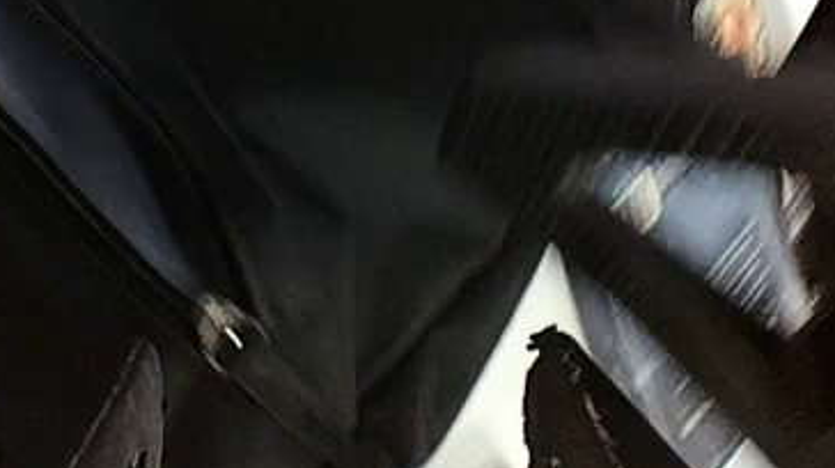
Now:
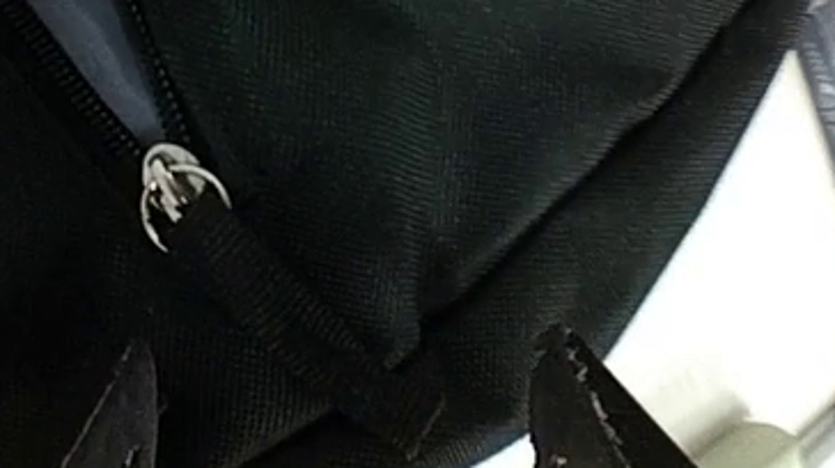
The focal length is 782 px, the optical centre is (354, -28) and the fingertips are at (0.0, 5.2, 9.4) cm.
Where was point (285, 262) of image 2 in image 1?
[294, 371]
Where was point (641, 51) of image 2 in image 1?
[473, 231]
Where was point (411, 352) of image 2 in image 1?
[355, 422]
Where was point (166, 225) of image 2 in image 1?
[224, 354]
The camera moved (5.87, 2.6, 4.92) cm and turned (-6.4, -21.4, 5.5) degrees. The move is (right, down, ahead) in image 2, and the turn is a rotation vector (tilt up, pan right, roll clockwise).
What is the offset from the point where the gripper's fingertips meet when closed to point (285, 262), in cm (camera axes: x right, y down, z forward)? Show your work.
In image 1: (294, 371)
Lens distortion: noticeable, but triangulation still works here
With the camera's turn undone = (294, 371) rotated by (6.4, 21.4, -5.5) degrees = (624, 272)
Shift in x = 624 - 285 = 339 px
Pixels from centre = 624 - 354 = 270 px
Depth = (focal length * move right - pixels from centre * move ahead) / shift = (782 * 5.87 - 270 * 4.92) / 339 = (4590.34 - 1328.4) / 339 = 3261.94 / 339 = 9.6 cm
Right of the camera = (x - centre x) * depth / focal length = (285 - 354) * 9.6 / 782 = -0.8 cm
Down from the camera = (y - centre y) * depth / focal length = (262 - (-28)) * 9.6 / 782 = 3.6 cm
From the fingertips = (right, down, depth) - fingertips = (-0.8, 3.6, 9.6) - (0.0, 5.2, 9.4) = (-0.8, -1.6, 0.2) cm
Between the fingers? maybe
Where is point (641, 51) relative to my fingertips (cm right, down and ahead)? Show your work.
In image 1: (473, 231)
Lens distortion: small
With the camera's turn undone = (473, 231) rotated by (6.4, 21.4, -5.5) degrees = (821, 137)
Shift in x = 821 - 641 = 180 px
Pixels from centre = 821 - 354 = 467 px
Depth = (focal length * move right - pixels from centre * move ahead) / shift = (782 * 5.87 - 467 * 4.92) / 180 = (4590.34 - 2297.64) / 180 = 2292.7 / 180 = 12.7 cm
Right of the camera ~ 4.9 cm
Down from the camera ~ 1.4 cm
From the fingertips = (right, down, depth) - fingertips = (4.9, 1.4, 12.7) - (0.0, 5.2, 9.4) = (4.9, -3.8, 3.3) cm
Between the fingers? no
